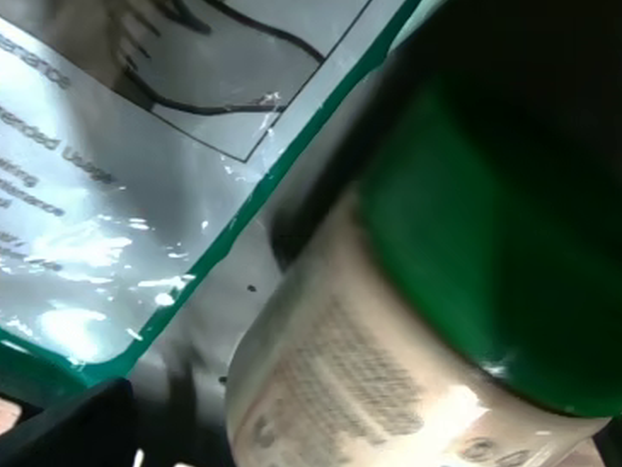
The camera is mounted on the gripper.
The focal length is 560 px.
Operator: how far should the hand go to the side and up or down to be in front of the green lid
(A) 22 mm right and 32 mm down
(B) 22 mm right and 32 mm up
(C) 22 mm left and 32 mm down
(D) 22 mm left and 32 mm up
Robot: B
